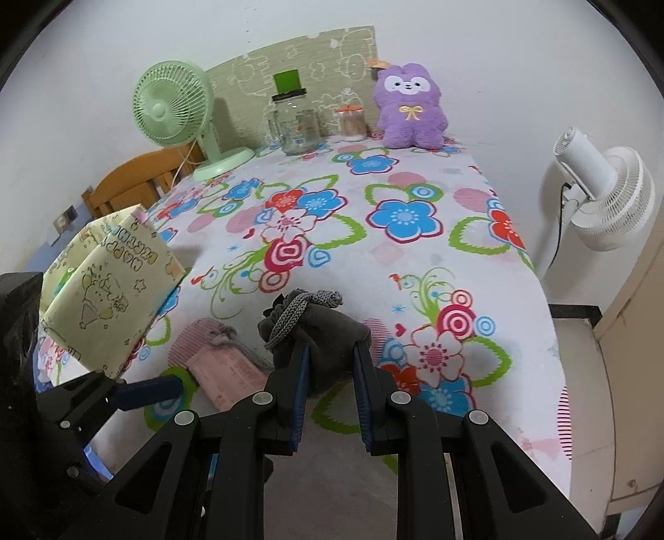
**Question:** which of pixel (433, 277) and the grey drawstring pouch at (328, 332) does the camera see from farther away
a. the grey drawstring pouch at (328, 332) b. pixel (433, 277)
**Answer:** b.

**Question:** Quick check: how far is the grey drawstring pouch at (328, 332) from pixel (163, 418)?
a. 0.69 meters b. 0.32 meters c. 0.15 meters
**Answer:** c.

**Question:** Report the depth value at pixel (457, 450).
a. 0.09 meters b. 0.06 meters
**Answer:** b.

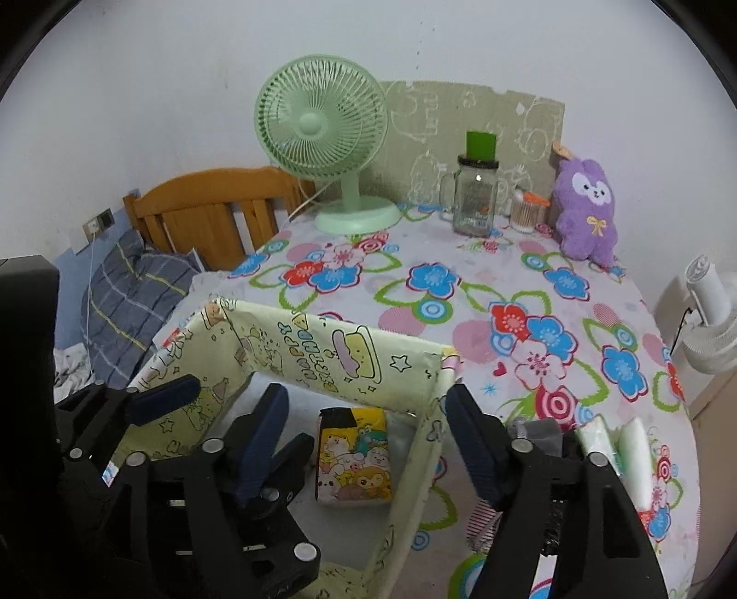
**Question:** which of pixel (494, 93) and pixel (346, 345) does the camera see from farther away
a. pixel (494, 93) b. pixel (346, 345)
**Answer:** a.

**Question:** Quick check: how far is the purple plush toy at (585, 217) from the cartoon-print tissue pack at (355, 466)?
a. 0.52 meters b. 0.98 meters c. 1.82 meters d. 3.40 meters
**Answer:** a.

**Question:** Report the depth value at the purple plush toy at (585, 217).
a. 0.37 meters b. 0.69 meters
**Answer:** a.

